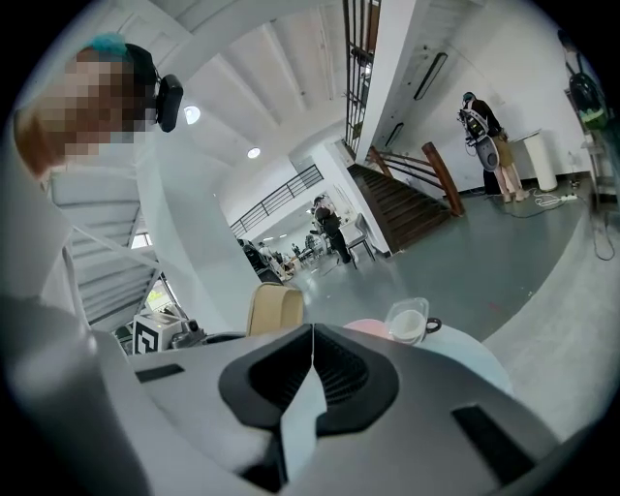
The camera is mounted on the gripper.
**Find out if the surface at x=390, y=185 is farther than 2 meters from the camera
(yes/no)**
Yes.

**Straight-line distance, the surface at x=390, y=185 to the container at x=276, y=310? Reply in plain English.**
Around 3.95 meters, point to point.

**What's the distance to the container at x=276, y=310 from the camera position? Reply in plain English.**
Close to 0.19 meters.

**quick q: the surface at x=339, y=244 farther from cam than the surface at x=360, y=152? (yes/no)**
No.

